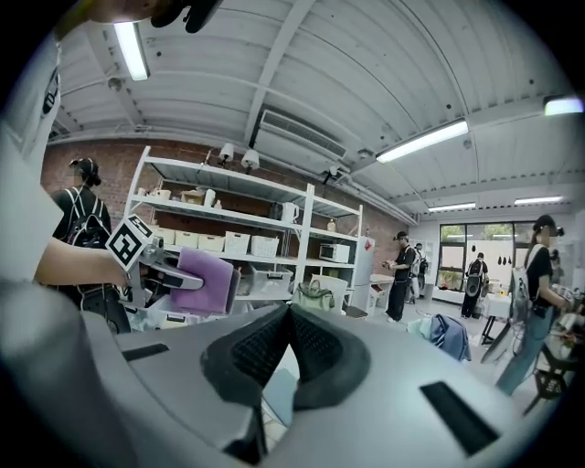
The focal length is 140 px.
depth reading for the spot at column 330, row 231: 6 feet
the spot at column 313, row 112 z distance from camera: 5 feet
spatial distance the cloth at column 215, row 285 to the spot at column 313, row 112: 7 feet
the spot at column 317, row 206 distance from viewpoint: 7 feet
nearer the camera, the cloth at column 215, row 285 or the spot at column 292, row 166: The cloth at column 215, row 285
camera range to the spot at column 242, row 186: 5 feet
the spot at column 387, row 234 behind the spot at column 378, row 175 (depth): 3 feet
